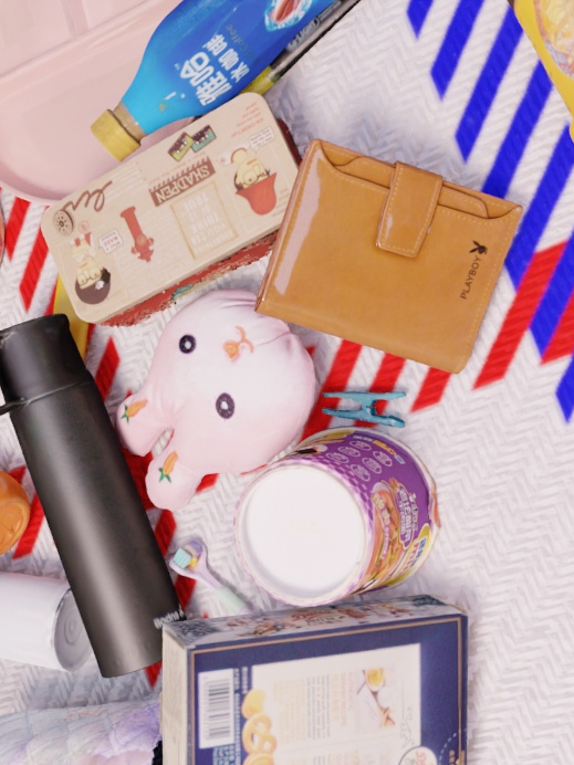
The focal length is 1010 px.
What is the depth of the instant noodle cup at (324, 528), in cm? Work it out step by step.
Endpoints: (234, 521), (440, 521)
True size ≈ 12.4 cm
Apparent size = 440 − 234 = 206 px
Distance from the camera = focal length × true size ÷ apparent size = 1010 × 12.4 ÷ 206 = 60.8 cm
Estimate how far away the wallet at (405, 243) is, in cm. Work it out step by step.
Endpoints: (283, 219), (495, 288)
True size ≈ 13.1 cm
Apparent size = √((495 − 283)² + (288 − 219)²) = 223 px
Distance from the camera = focal length × true size ÷ apparent size = 1010 × 13.1 ÷ 223 = 59.3 cm
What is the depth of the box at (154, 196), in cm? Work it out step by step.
Endpoints: (60, 280), (294, 149)
True size ≈ 17.5 cm
Apparent size = √((294 − 60)² + (280 − 149)²) = 268 px
Distance from the camera = focal length × true size ÷ apparent size = 1010 × 17.5 ÷ 268 = 66.0 cm
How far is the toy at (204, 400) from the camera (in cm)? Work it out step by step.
Endpoints: (120, 437), (302, 342)
True size ≈ 13.5 cm
Apparent size = √((302 − 120)² + (437 − 342)²) = 205 px
Distance from the camera = focal length × true size ÷ apparent size = 1010 × 13.5 ÷ 205 = 66.5 cm
